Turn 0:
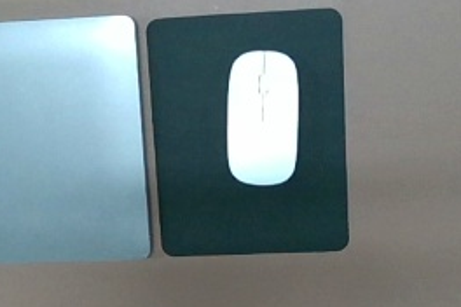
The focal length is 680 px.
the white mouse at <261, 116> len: 114 mm
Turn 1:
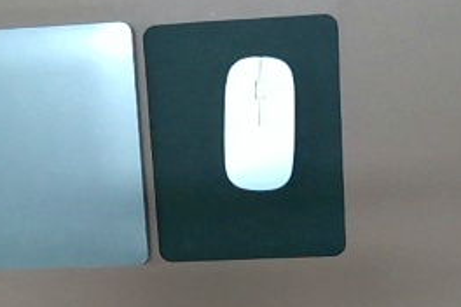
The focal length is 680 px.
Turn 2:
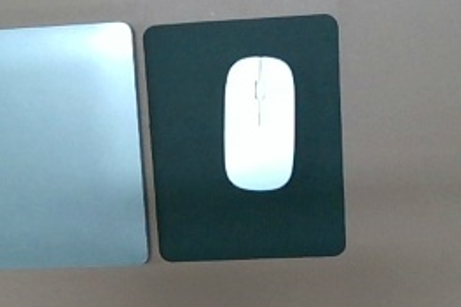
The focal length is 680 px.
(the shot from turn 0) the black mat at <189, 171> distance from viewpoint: 583 mm
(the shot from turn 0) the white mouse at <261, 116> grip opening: 59 mm
